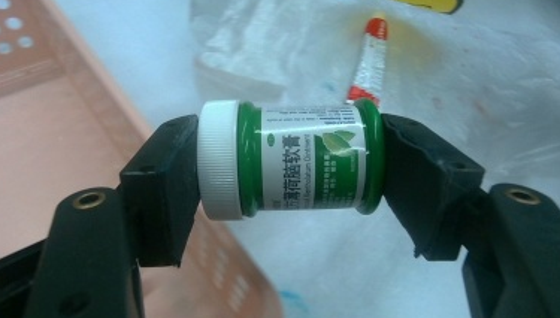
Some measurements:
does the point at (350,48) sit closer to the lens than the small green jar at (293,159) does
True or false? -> False.
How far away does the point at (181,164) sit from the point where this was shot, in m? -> 0.076
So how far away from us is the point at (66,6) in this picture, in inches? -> 12.1
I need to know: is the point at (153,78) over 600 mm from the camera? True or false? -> False.
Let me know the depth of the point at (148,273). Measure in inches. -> 7.5
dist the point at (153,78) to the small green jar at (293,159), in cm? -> 22.9
